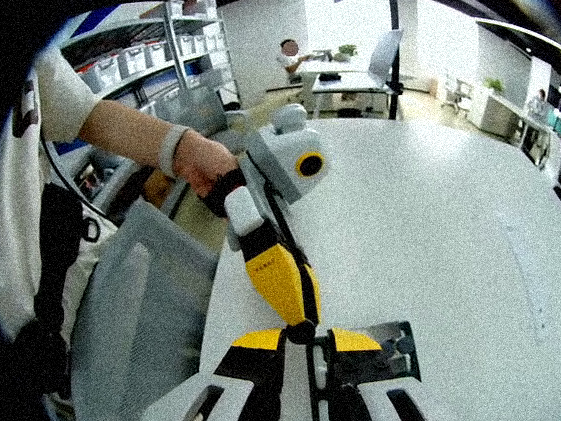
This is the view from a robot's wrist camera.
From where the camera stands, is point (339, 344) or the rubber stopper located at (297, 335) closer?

Point (339, 344) is closer.

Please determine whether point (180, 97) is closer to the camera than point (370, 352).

No.

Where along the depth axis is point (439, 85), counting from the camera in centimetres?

Around 275.4 centimeters.

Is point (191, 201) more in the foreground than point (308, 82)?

Yes.

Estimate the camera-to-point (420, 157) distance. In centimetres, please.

I'd say 42.6 centimeters.

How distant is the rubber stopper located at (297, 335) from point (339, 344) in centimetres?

Around 4.1 centimeters, point to point.

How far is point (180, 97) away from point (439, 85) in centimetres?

Just about 461.4 centimeters.

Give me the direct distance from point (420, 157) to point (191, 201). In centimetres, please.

Close to 163.4 centimeters.

